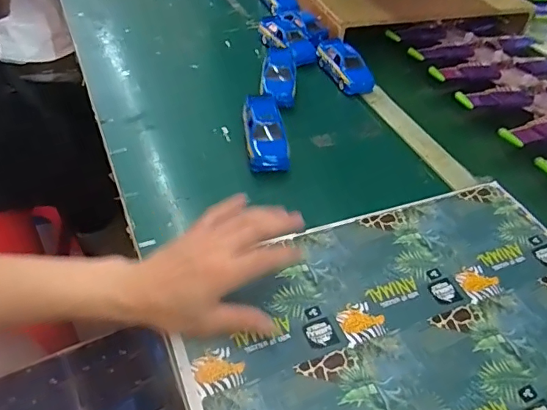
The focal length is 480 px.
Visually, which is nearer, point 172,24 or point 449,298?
point 449,298

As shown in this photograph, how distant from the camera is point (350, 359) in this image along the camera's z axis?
17.44 inches

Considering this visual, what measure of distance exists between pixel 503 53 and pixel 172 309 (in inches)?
30.94

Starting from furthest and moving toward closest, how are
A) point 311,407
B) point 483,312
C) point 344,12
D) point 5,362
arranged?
point 5,362 → point 344,12 → point 483,312 → point 311,407

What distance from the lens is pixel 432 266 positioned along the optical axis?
531 mm

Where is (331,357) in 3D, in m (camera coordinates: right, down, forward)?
(0.054, 0.140, 0.443)

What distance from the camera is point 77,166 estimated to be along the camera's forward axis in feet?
3.159

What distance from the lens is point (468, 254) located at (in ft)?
1.802

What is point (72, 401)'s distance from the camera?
3.092 ft

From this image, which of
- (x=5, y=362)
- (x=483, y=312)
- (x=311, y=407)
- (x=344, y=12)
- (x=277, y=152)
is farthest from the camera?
(x=5, y=362)

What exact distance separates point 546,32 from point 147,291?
3.429ft

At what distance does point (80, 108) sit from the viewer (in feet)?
3.024

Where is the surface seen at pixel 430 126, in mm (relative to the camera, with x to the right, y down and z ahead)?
(270, -135, 826)

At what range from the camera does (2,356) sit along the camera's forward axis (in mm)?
1194

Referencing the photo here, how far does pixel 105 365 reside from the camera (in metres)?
0.990

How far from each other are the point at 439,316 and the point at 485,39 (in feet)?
2.213

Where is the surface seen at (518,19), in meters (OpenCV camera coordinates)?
(0.503, -0.380, 0.986)

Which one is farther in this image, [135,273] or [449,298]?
[449,298]

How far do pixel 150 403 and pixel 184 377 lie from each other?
591mm

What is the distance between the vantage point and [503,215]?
0.600m

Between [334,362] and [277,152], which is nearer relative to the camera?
[334,362]

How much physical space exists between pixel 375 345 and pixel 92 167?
0.727 metres

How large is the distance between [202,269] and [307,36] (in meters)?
0.570
